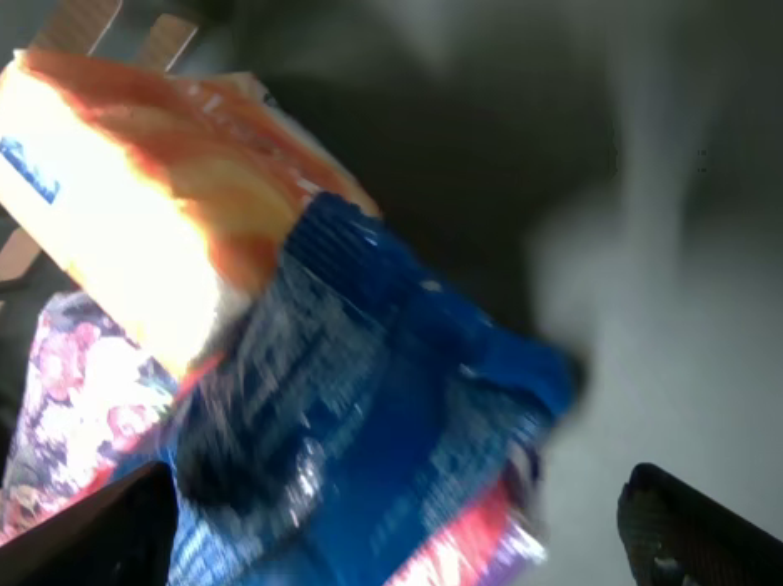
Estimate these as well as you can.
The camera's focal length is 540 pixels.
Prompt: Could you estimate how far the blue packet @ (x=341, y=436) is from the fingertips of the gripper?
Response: ~1.9 cm

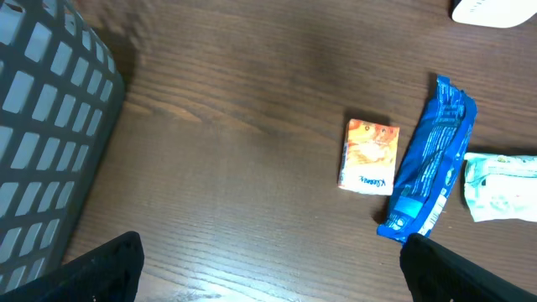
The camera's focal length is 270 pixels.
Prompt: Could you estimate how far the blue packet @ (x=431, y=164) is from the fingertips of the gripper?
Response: ~25.6 cm

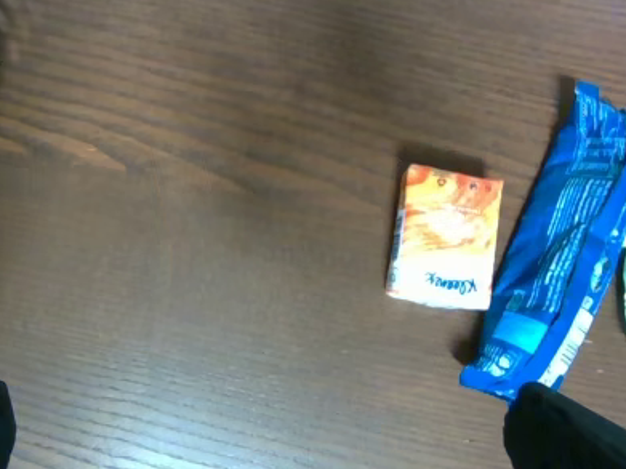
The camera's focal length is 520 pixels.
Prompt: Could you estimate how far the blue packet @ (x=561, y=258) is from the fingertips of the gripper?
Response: ~25.4 cm

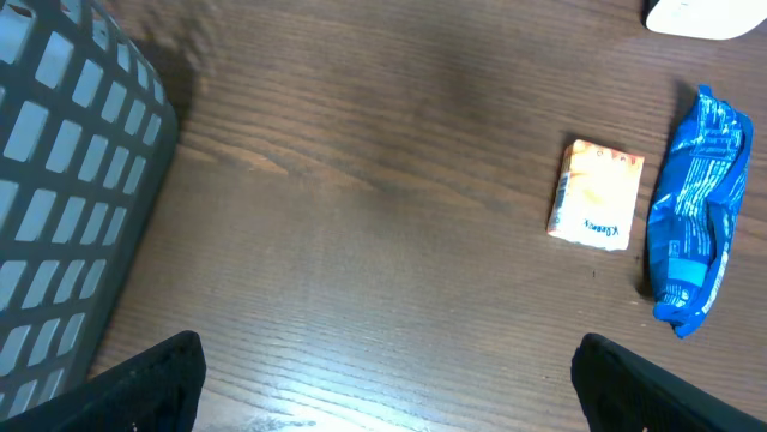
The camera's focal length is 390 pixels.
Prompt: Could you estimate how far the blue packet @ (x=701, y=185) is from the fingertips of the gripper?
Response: ~32.6 cm

